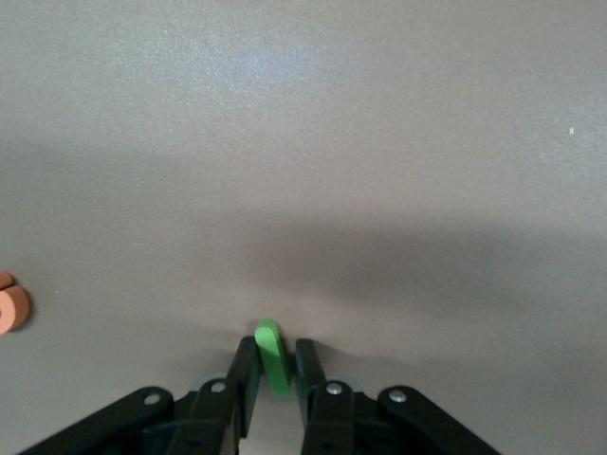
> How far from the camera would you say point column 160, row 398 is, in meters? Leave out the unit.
0.111
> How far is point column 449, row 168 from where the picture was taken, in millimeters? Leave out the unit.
140
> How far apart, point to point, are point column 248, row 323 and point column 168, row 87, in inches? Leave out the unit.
4.0
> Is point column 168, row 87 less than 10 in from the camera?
Yes
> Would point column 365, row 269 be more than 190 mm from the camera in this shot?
No
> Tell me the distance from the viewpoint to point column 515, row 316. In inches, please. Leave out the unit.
5.8
